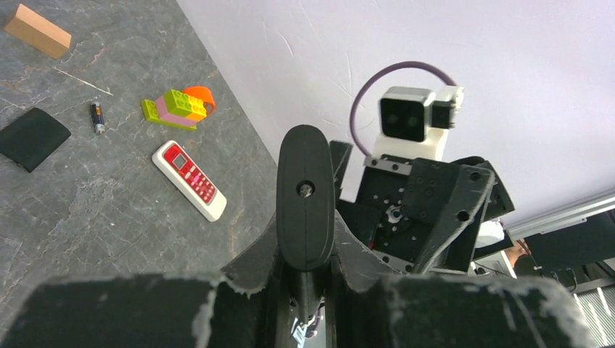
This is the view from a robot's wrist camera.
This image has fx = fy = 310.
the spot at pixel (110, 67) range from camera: 44 centimeters
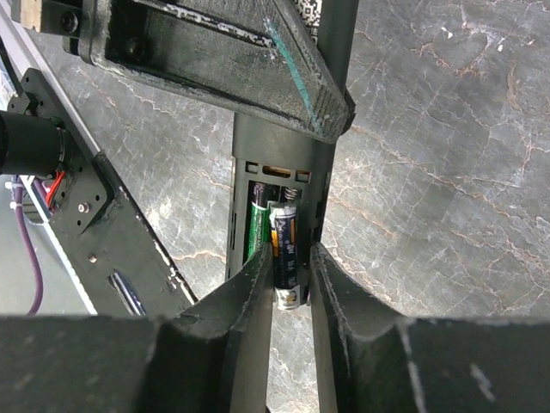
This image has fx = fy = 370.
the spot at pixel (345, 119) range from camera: 12 centimeters
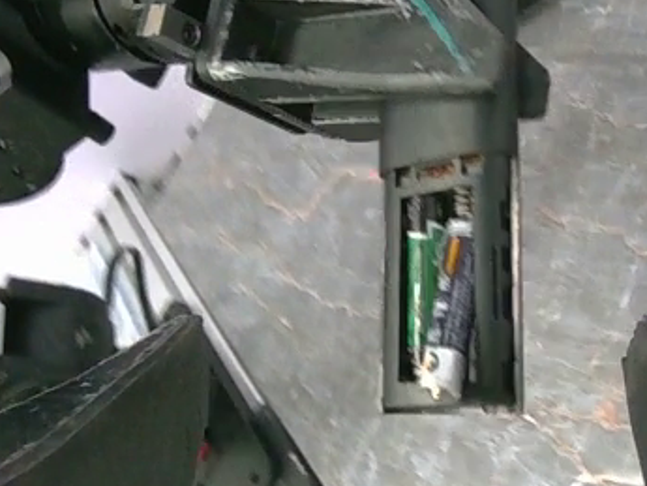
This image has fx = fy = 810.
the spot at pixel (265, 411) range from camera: 51 centimeters
